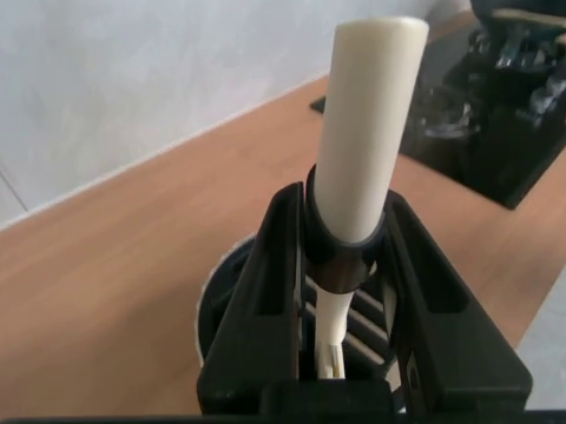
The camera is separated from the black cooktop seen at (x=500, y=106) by 31.3in.
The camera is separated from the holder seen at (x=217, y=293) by 9.1in.
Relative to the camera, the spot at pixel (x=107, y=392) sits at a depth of 15.2in.
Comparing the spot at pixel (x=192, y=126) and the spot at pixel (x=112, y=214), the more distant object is the spot at pixel (x=192, y=126).
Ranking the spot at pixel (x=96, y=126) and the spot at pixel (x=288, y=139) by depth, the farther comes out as the spot at pixel (x=288, y=139).
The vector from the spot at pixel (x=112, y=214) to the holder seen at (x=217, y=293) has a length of 15.3in.
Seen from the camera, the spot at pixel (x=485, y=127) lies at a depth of 29.0in.
